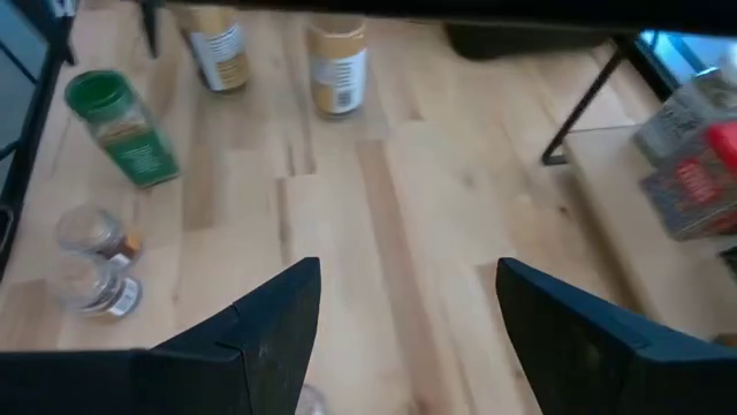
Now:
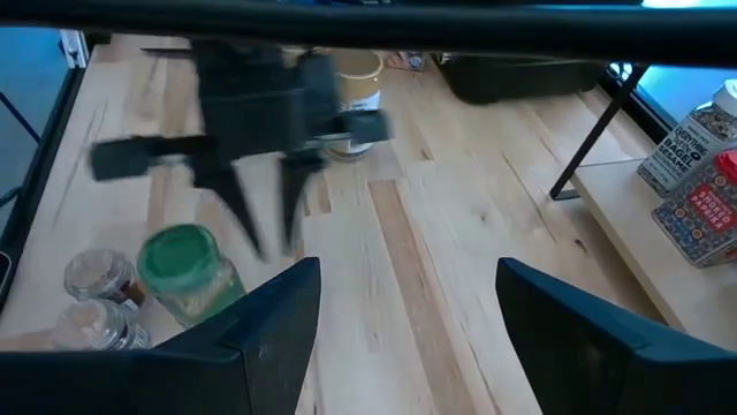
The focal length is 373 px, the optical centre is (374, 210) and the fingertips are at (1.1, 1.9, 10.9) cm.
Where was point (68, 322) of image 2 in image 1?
[62, 274]
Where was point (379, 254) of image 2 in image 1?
[361, 217]
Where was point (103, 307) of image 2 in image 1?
[91, 262]
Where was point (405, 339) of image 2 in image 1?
[380, 300]
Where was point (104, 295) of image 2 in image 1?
[93, 250]
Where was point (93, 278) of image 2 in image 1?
[83, 235]
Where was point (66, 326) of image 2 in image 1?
[60, 278]
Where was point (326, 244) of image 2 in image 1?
[308, 206]
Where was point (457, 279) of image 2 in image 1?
[436, 244]
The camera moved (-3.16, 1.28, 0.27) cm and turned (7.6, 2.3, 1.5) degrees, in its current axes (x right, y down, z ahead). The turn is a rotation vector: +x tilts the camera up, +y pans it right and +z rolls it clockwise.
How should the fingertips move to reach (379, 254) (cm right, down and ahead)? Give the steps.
In image 1: (361, 217)
Lens distortion: small
Without the rotation = (361, 217) rotated by (-7.6, -2.3, -1.5) degrees = (347, 268)
Shift in x = 347 - 379 = -32 px
Pixels from centre = 347 - 374 = -27 px
Depth = (focal length × move right - pixels from centre × move ahead) / shift = (373 × (-3.16) - (-27) × 0.27) / (-32) = (-1178.68 - (-7.29)) / (-32) = -1171.39 / (-32) = 36.6 cm
Right of the camera = (x - centre x) × depth / focal length = (379 - 374) × 36.6 / 373 = 0.5 cm
Down from the camera = (y - centre y) × depth / focal length = (254 - 210) × 36.6 / 373 = 4.3 cm
From the fingertips = (right, down, depth) - fingertips = (0.5, 4.3, 36.6) - (1.1, 1.9, 10.9) = (-0.6, 2.4, 25.7) cm
Would the fingertips close on that exact spot? no
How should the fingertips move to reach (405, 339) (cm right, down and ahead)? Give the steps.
In image 1: (380, 300)
Lens distortion: small
Without the rotation = (380, 300) rotated by (-7.6, -2.3, -1.5) degrees = (368, 354)
Shift in x = 368 - 405 = -37 px
Pixels from centre = 368 - 374 = -6 px
Depth = (focal length × move right - pixels from centre × move ahead) / shift = (373 × (-3.16) - (-6) × 0.27) / (-37) = (-1178.68 - (-1.62)) / (-37) = -1177.06 / (-37) = 31.8 cm
Right of the camera = (x - centre x) × depth / focal length = (405 - 374) × 31.8 / 373 = 2.6 cm
Down from the camera = (y - centre y) × depth / focal length = (339 - 210) × 31.8 / 373 = 11.0 cm
From the fingertips = (right, down, depth) - fingertips = (2.6, 11.0, 31.8) - (1.1, 1.9, 10.9) = (1.5, 9.1, 20.9) cm
Would the fingertips close on that exact spot? no
